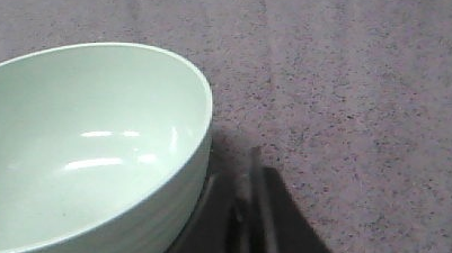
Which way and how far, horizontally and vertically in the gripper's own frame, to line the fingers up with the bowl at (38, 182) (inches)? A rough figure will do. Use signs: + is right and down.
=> -6, 6
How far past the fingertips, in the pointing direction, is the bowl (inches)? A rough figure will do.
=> 10
